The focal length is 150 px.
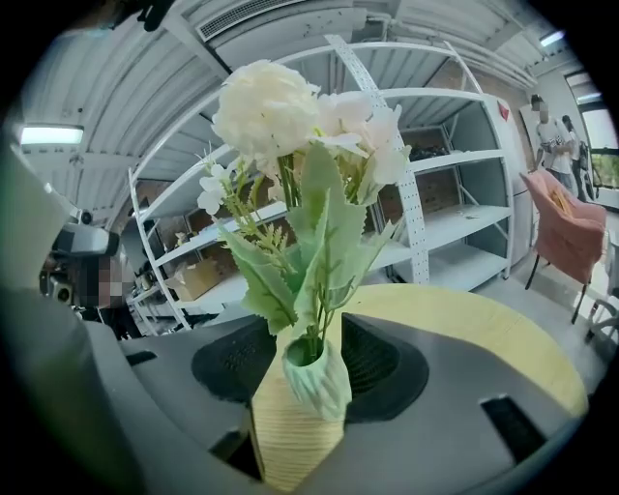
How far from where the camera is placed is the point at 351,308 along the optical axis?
0.303m

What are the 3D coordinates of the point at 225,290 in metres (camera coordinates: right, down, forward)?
(-0.637, 0.345, 0.995)

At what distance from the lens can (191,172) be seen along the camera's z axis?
0.689 m

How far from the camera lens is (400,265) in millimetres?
1304

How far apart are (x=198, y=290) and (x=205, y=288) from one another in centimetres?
7.1

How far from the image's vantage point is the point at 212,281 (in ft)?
3.783

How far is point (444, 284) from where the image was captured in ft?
2.662

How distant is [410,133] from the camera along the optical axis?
3.373 feet

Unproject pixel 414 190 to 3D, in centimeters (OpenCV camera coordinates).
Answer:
(51.4, -26.7, 60.7)

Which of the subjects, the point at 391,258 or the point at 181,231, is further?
the point at 181,231

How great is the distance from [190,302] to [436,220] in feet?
6.720

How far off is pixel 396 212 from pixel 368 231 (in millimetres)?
329

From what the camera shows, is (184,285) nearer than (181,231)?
Yes

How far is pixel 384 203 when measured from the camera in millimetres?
1239

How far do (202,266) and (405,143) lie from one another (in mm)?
2142

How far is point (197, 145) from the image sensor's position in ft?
3.145

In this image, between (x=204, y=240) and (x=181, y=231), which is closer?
(x=204, y=240)
